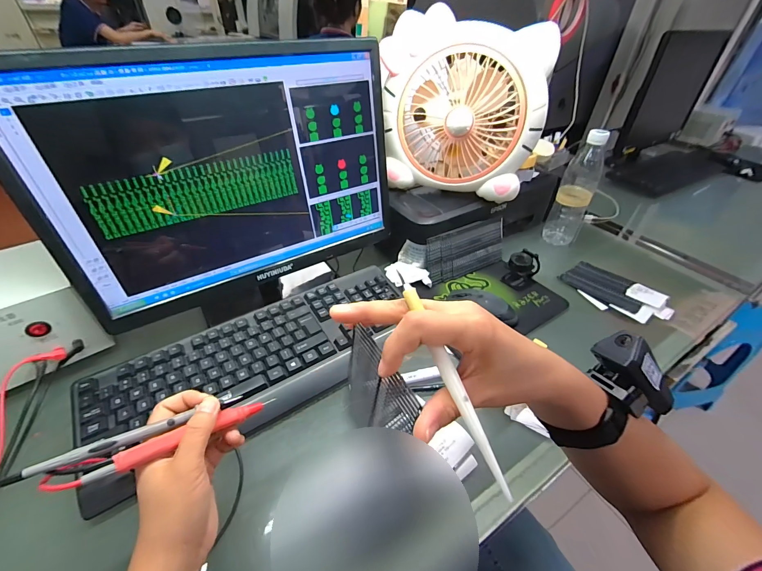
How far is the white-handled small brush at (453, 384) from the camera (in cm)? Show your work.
Edge pixels: (402, 275), (509, 501)
Actual span across the view ≈ 15.7 cm
Span in the image = √((509 − 402)² + (501 − 275)²) = 250 px
Focal length ≈ 330 px
Distance from the camera = focal length × actual span ÷ span in the image = 330 × 15.7 ÷ 250 = 20.7 cm
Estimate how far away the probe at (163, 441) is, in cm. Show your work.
Edge pixels: (78, 480), (263, 403)
Actual span across the view ≈ 16.9 cm
Span in the image = √((263 − 78)² + (480 − 403)²) = 200 px
Distance from the camera = focal length × actual span ÷ span in the image = 330 × 16.9 ÷ 200 = 27.9 cm
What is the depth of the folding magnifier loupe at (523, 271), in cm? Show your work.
Edge pixels: (530, 251), (512, 288)
Actual span across the view ≈ 7.7 cm
Span in the image = √((530 − 512)² + (288 − 251)²) = 41 px
Distance from the camera = focal length × actual span ÷ span in the image = 330 × 7.7 ÷ 41 = 62.0 cm
